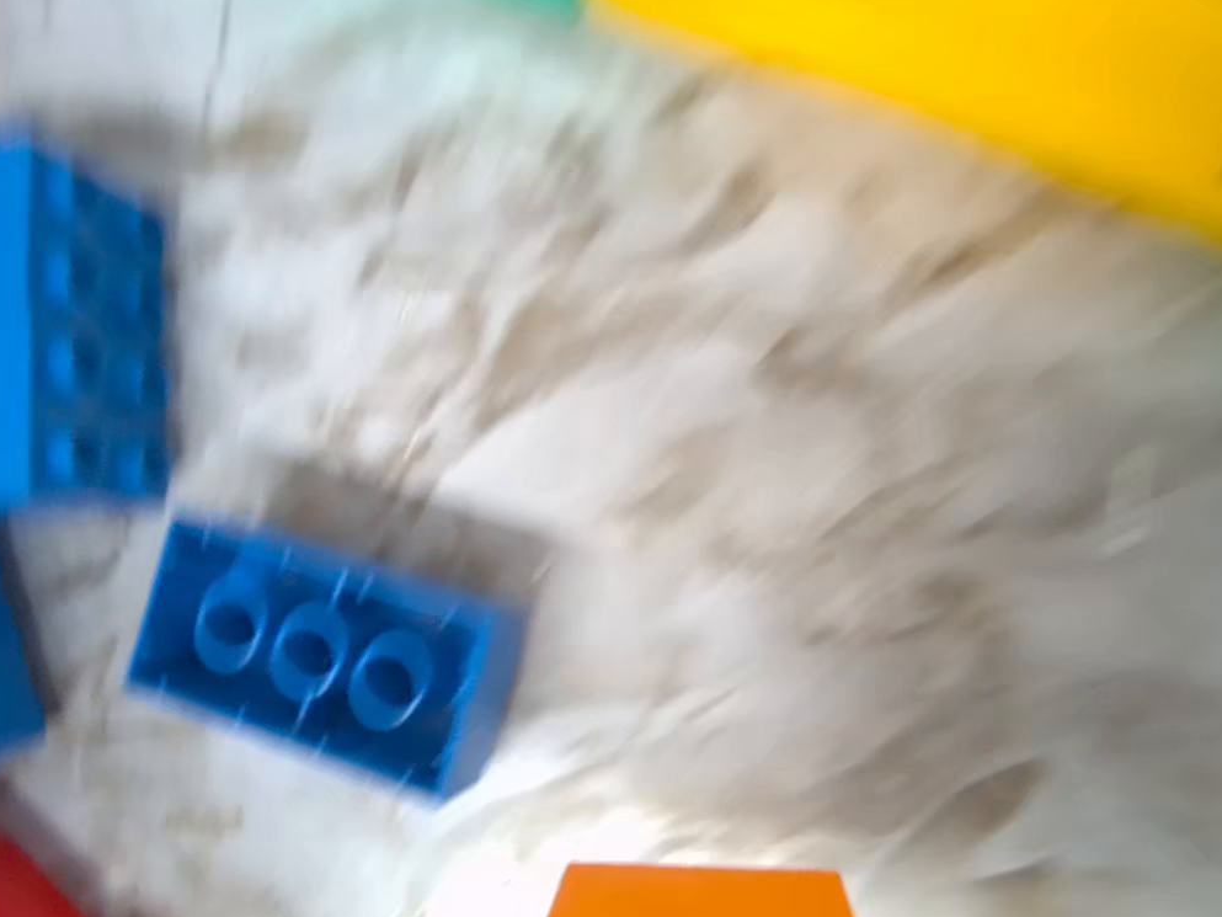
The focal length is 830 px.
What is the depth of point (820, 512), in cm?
15.8
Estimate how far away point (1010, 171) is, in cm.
15.8
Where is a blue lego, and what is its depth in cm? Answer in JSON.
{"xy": [336, 652], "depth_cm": 15.2}
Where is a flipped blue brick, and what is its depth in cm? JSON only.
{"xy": [7, 293], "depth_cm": 15.4}
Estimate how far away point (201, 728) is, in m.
0.173
